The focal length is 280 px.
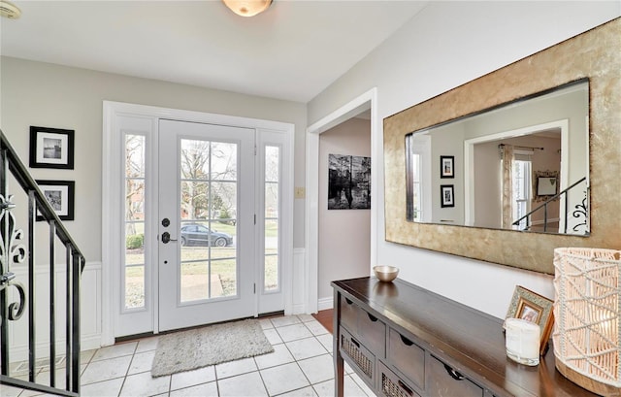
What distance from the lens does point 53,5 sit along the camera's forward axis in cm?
167

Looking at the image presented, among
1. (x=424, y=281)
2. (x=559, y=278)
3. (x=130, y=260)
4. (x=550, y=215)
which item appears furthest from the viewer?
(x=130, y=260)

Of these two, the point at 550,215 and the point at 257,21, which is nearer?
the point at 550,215

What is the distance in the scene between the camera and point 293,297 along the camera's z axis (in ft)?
10.7

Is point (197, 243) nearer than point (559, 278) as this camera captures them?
No

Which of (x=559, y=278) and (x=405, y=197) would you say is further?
(x=405, y=197)

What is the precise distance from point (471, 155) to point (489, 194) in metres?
0.22

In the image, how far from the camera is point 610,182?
0.89 meters

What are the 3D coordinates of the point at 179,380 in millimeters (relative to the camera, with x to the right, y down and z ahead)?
(-953, 1325, 2068)

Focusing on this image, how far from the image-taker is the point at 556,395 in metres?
0.73

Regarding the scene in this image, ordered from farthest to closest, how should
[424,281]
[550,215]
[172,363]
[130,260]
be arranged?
[130,260]
[172,363]
[424,281]
[550,215]

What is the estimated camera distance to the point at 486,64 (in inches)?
51.2

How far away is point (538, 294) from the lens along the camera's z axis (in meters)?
1.00

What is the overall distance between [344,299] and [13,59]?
3171 millimetres

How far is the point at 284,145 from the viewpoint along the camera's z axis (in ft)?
10.6

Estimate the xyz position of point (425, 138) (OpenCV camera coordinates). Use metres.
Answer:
(0.67, -0.35, 1.64)

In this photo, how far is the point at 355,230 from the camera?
11.6ft

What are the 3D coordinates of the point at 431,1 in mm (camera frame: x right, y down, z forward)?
(682, -1112, 1600)

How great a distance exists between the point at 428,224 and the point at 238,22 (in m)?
1.73

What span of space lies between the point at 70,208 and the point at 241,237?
4.86ft

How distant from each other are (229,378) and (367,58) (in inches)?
103

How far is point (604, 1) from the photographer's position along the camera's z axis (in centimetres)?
93

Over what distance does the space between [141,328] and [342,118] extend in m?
2.73
